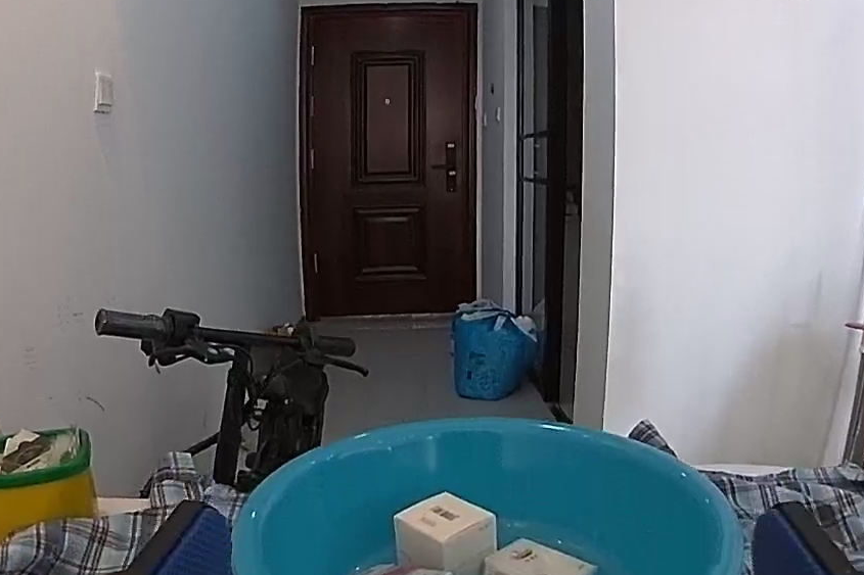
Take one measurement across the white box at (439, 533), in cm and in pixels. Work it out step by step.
True size ~ 7.8 cm
Opposite edges: (396, 514), (486, 555)
Size in pixels = sqrt((486 - 396)**2 + (555 - 514)**2) = 99 px
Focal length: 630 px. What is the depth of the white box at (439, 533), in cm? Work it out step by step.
Distance from the camera = focal length * true size / size in pixels = 630 * 7.8 / 99 = 49.6 cm
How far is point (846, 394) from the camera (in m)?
1.911
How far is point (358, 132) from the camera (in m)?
4.013
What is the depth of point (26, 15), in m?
0.780
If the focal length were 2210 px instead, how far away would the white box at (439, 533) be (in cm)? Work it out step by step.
Distance from the camera = focal length * true size / size in pixels = 2210 * 7.8 / 99 = 174.1 cm
